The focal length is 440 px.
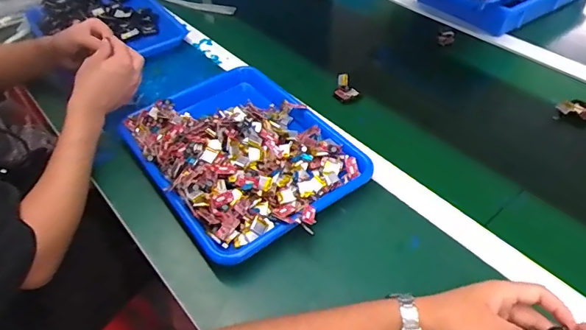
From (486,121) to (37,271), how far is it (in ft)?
3.514

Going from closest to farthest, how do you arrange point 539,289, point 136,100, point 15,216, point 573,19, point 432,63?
point 539,289, point 15,216, point 136,100, point 573,19, point 432,63

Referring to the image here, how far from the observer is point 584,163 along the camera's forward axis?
1122 millimetres

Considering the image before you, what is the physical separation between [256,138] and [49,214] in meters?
0.278

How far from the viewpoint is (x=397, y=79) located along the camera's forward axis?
1.173m

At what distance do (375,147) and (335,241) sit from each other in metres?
0.248

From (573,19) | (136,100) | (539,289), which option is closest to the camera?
(539,289)

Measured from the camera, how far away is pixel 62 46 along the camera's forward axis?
2.341 feet

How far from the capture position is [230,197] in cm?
55.4

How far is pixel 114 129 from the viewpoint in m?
0.682

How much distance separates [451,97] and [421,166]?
448mm

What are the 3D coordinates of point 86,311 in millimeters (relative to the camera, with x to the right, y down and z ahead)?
(-343, 244, 736)

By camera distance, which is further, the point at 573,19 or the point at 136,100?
the point at 573,19

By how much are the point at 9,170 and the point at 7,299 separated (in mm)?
295

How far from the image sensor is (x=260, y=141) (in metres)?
0.609

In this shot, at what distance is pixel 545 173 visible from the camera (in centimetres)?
118.2

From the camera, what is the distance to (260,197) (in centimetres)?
55.8

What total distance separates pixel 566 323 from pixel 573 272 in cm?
15.1

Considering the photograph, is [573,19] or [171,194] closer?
[171,194]

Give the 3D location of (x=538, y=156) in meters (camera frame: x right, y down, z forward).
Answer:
(0.652, -0.022, 1.177)

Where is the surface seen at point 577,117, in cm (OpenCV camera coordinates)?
(43.8, -7.3, 68.2)

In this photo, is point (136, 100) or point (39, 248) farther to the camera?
point (136, 100)

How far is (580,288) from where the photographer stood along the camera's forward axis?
52.0 centimetres
